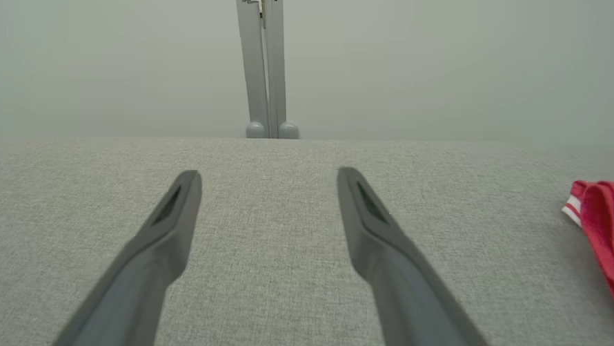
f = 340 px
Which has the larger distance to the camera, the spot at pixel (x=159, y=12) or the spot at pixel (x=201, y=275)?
The spot at pixel (x=159, y=12)
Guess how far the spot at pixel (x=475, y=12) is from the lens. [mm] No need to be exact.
556 millimetres
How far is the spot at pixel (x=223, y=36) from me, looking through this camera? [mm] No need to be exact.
589 millimetres
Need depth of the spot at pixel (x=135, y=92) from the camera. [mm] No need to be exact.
662 millimetres
